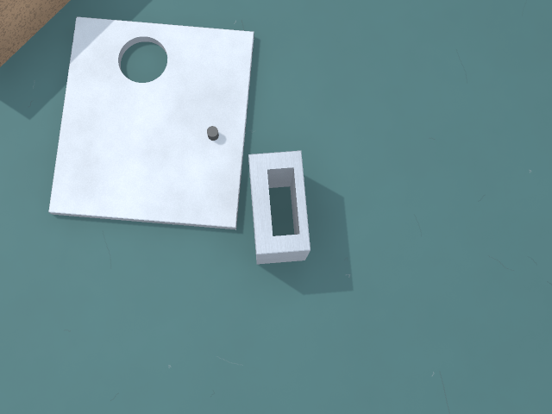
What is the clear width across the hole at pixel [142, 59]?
3.6 centimetres

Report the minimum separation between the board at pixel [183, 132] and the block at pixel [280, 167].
0.6 centimetres

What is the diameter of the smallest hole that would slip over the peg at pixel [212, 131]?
0.8 centimetres

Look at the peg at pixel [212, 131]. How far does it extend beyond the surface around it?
1.0 centimetres

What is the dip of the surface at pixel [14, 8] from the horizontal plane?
90°

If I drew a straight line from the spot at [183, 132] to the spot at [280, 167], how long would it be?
9.2 centimetres

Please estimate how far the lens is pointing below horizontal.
79°

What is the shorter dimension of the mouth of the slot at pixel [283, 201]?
1.7 centimetres

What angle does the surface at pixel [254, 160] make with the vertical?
90°

